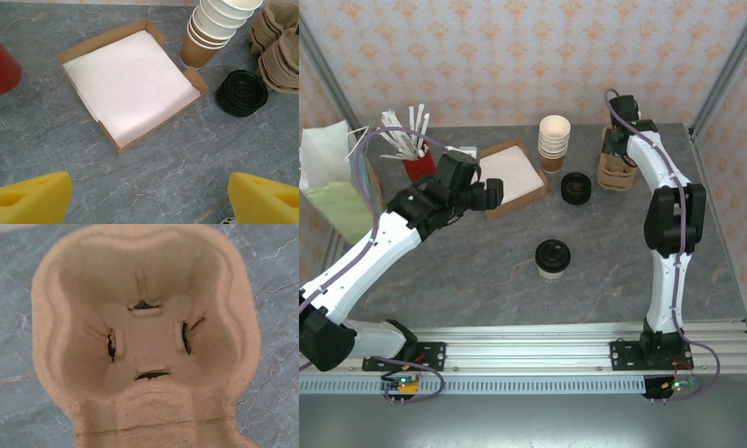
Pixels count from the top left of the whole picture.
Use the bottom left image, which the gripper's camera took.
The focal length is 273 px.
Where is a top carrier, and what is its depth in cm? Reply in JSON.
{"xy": [146, 365], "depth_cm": 16.4}
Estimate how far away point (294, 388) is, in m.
0.229
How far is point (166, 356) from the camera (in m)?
0.168
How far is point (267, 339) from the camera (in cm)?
23.6
